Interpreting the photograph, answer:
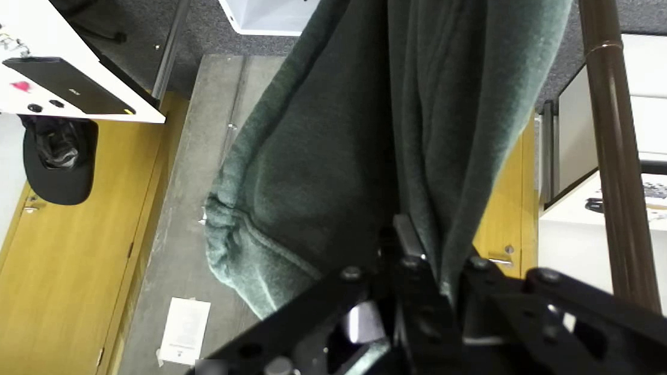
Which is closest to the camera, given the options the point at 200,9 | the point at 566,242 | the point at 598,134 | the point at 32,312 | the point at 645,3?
the point at 598,134

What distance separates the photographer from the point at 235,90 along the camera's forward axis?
2.419m

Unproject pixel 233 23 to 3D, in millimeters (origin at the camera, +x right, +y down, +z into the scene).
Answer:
(-247, -406, 1028)

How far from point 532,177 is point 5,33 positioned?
249.9 cm

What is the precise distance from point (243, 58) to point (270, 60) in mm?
172

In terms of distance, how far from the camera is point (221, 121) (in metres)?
2.370

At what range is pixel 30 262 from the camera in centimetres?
281.3

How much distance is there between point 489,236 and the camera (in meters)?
2.361

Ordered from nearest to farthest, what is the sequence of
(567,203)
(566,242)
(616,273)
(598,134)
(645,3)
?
(616,273) < (598,134) < (645,3) < (567,203) < (566,242)

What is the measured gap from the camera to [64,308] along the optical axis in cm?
267.6

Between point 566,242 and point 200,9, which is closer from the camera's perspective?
point 200,9

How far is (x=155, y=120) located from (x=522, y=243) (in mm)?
2012

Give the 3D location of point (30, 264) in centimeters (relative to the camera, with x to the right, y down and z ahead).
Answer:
(-204.4, 52.1, 281.0)

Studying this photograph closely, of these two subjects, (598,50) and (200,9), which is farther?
(200,9)

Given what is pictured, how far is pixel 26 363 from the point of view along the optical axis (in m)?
2.602

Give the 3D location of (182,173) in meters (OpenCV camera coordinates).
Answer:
(-0.841, -0.077, 2.309)

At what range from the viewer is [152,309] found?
210.4 centimetres

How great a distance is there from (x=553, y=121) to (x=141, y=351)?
2571mm

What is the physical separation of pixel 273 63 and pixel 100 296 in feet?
6.061

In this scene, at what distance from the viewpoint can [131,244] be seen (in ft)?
9.008

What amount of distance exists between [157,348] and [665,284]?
2692 mm

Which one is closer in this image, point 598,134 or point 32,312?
point 598,134

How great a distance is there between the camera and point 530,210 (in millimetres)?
2382
